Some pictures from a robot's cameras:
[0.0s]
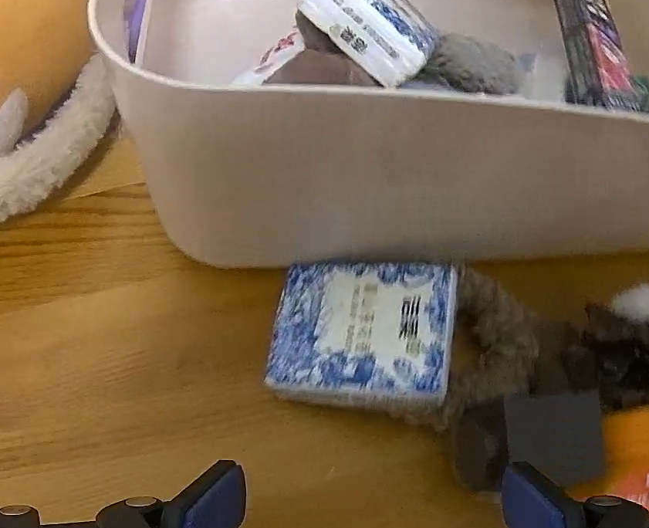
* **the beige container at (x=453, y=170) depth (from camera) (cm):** 16.6
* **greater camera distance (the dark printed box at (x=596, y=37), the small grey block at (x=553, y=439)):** dark printed box
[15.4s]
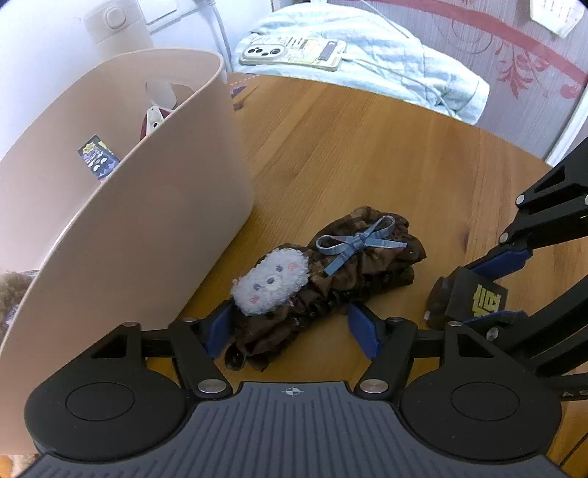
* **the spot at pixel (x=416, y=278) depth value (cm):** 18.1
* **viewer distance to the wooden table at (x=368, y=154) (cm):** 23.3
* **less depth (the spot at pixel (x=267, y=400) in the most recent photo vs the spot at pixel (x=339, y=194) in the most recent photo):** spot at pixel (x=267, y=400) in the most recent photo
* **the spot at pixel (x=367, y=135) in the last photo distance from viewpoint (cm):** 24.5
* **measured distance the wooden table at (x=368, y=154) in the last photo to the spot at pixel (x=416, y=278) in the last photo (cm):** 11.9
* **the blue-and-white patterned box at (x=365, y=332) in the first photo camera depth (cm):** 20.1
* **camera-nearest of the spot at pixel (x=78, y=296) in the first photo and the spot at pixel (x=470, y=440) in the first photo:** spot at pixel (x=470, y=440) in the first photo
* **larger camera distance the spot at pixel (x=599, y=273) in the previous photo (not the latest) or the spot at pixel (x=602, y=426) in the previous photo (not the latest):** spot at pixel (x=599, y=273) in the previous photo (not the latest)
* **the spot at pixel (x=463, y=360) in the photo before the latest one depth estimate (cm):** 22.7
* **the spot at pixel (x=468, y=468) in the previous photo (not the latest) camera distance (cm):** 18.4
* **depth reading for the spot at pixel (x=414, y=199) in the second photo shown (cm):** 20.8
